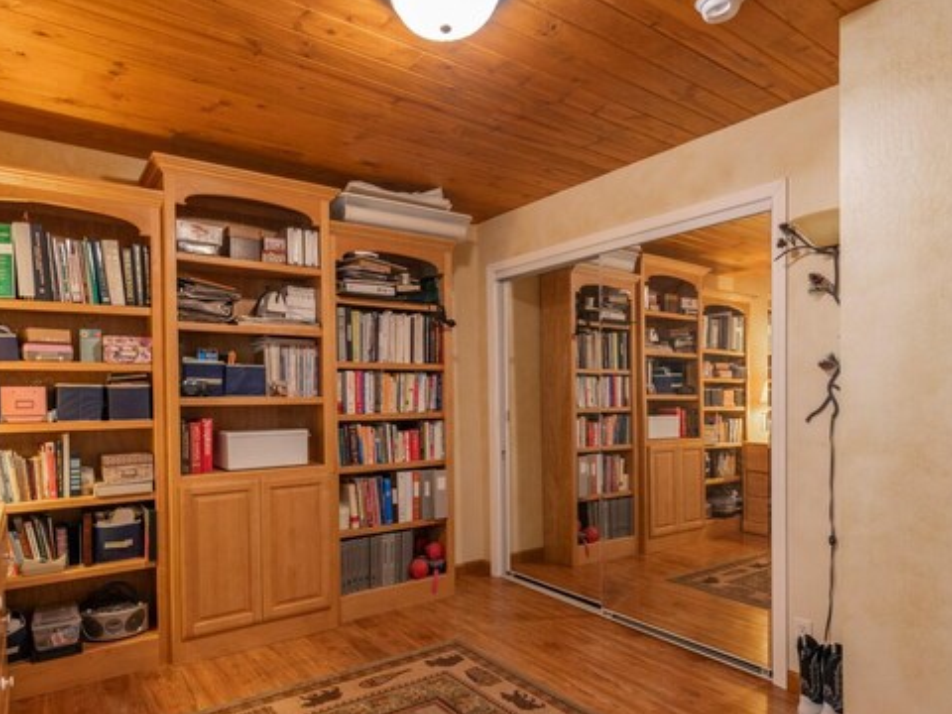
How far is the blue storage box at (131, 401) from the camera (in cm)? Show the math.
Edges: (105, 401), (152, 401)
Physical span ≈ 21.0 cm
Span in the image = 152 − 105 = 47 px
Focal length ≈ 600 px
Distance from the camera = focal length × physical span / span in the image = 600 × 21.0 / 47 = 268.1 cm
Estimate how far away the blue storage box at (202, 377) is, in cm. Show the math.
Edges: (180, 376), (224, 376)
Physical span ≈ 20.9 cm
Span in the image = 224 − 180 = 44 px
Distance from the camera = focal length × physical span / span in the image = 600 × 20.9 / 44 = 285.0 cm
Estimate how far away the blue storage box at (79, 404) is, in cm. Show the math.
Edges: (53, 402), (104, 402)
Physical span ≈ 21.7 cm
Span in the image = 104 − 53 = 51 px
Distance from the camera = focal length × physical span / span in the image = 600 × 21.7 / 51 = 255.3 cm
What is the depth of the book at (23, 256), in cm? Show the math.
Edges: (21, 222), (27, 299)
Physical span ≈ 31.9 cm
Span in the image = √((27 − 21)² + (299 − 222)²) = 77 px
Distance from the camera = focal length × physical span / span in the image = 600 × 31.9 / 77 = 248.6 cm
